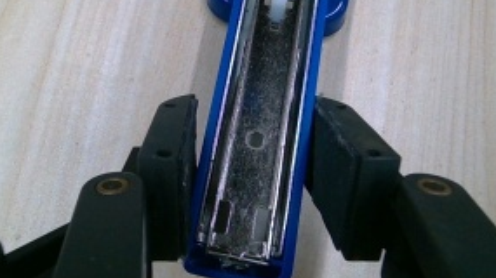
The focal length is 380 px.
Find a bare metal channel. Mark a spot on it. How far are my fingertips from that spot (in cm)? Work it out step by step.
Where the fingertips would meet: at (258, 153), depth ≈ 11.4 cm
Bare metal channel: at (246, 209), depth ≈ 8.0 cm
Ahead = object depth − fingertip depth = 8.0 − 11.4 = -3.4 cm
Right of the fingertips ≈ -0.5 cm
Down from the fingertips ≈ 0.9 cm
Distance = √(ahead² + right² + down²) = √((-3.4)² + (-0.5)² + 0.9²) = 3.6 cm
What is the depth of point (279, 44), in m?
0.092
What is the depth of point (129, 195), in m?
0.064
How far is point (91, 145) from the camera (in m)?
0.126
